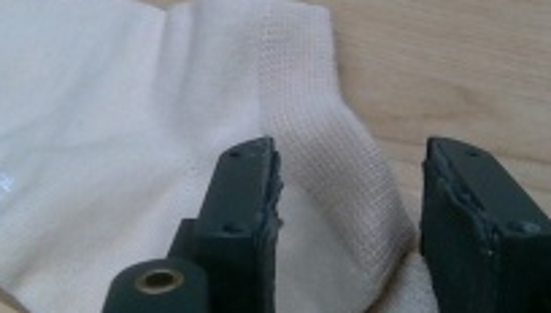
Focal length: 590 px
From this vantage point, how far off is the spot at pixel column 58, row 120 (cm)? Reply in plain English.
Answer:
The distance between the lens and the spot at pixel column 58, row 120 is 15.0 centimeters.
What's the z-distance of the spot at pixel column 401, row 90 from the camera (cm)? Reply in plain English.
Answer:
The spot at pixel column 401, row 90 sits 13.1 centimeters from the camera.
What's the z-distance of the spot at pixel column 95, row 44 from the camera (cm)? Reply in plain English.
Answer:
In this image, the depth of the spot at pixel column 95, row 44 is roughly 16.1 centimeters.
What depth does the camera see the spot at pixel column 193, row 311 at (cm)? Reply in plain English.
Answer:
From the lens, the spot at pixel column 193, row 311 is about 6.3 centimeters away.
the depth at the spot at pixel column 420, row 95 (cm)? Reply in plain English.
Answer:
The spot at pixel column 420, row 95 lies at roughly 12.9 centimeters from the camera.
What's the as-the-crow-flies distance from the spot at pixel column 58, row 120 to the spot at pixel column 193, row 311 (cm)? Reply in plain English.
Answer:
Measured point to point, the spot at pixel column 58, row 120 and the spot at pixel column 193, row 311 are 10.2 centimeters apart.
